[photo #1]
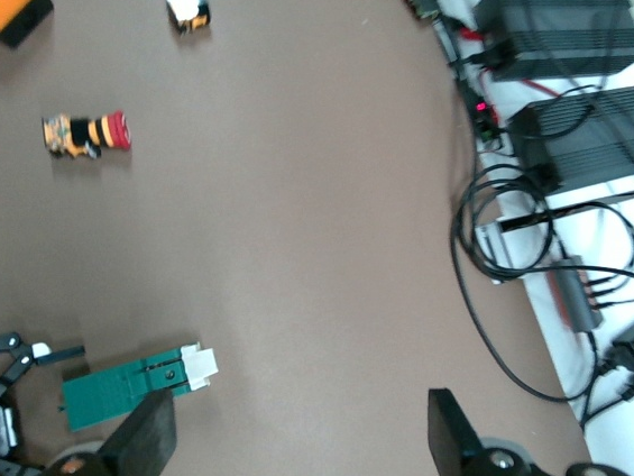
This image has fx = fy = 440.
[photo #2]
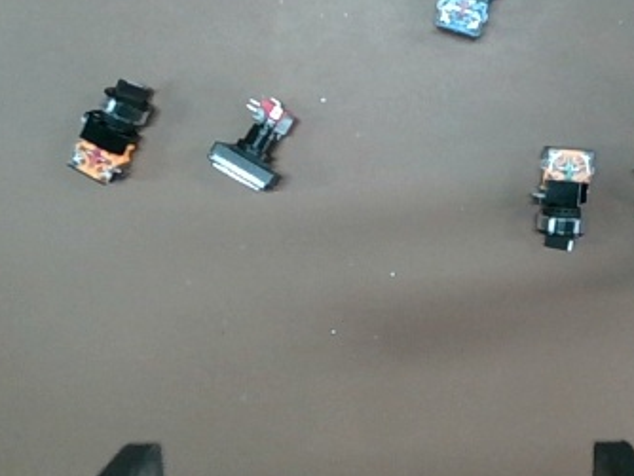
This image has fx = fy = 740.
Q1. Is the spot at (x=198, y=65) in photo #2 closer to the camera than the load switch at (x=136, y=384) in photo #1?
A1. no

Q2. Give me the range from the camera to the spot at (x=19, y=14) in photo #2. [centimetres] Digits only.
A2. 59.1

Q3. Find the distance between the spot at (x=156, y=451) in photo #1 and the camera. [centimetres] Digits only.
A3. 13.5

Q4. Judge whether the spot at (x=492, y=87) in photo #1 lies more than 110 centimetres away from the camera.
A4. no

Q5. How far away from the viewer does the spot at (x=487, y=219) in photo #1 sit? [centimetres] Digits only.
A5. 55.4

